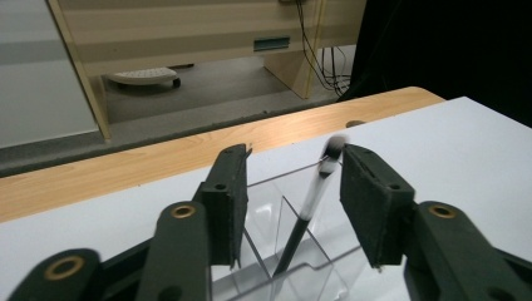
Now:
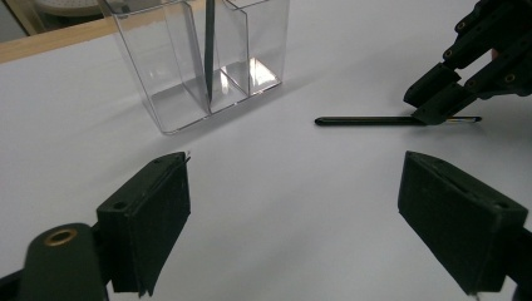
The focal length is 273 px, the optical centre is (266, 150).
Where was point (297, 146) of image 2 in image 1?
out of view
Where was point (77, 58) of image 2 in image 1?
[122, 209]
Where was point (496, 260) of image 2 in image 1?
on the gripper
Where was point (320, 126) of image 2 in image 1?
out of view
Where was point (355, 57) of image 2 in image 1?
hidden
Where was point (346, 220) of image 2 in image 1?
out of view
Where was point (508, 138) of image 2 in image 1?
out of view
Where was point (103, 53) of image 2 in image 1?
[150, 205]
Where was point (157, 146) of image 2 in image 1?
out of view
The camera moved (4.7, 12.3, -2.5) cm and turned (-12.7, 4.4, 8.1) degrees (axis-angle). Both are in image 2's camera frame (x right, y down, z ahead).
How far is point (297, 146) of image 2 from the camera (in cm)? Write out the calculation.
Same point in image 1: out of view, so can't triangulate
Depth by eye ~ 22.4 cm
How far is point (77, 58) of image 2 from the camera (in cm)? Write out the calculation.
Same point in image 1: (122, 209)
Lens distortion: small
Without the rotation = (122, 209) rotated by (12.7, -4.4, -8.1) degrees = (105, 170)
Shift in y = 170 - 58 = 112 px
Pixels from centre = 170 - 150 = 20 px
Depth = (focal length * move down - pixels from centre * move ahead) / shift = (273 * 12.3 - 20 * (-2.5)) / 112 = (3357.9 - (-50)) / 112 = 3407.9 / 112 = 30.4 cm
